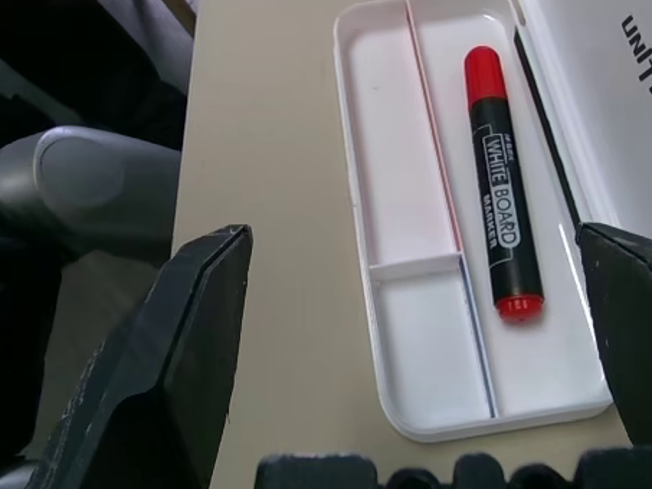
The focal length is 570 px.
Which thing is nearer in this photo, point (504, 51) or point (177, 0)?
point (504, 51)

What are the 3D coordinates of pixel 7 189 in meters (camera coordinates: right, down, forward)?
(-0.217, -0.038, 0.402)

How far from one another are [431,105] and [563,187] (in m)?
0.069

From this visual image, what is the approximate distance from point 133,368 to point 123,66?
3.433ft

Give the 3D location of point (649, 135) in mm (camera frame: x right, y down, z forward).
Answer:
(108, -36, 179)

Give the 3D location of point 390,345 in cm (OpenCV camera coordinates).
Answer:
(2.4, 3.8, 21.1)

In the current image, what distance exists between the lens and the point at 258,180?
0.253m

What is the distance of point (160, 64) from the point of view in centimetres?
127.7

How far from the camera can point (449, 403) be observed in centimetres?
19.9

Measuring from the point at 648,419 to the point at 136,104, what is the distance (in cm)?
106.9

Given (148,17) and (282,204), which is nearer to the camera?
(282,204)

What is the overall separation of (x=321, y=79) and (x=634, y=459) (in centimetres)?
23.7

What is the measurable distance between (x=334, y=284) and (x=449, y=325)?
0.048 m

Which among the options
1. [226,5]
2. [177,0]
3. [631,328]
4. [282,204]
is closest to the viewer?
[631,328]

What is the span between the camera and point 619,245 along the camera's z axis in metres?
0.101

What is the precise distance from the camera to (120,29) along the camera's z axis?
1.032 m

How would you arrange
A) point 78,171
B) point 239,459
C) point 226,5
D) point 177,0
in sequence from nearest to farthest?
point 239,459
point 226,5
point 78,171
point 177,0

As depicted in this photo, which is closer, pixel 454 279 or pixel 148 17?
pixel 454 279

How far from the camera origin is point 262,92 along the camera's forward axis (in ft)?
0.894

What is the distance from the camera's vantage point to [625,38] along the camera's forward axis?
18.7cm

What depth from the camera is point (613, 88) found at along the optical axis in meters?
0.197

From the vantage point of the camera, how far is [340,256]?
23.2 cm
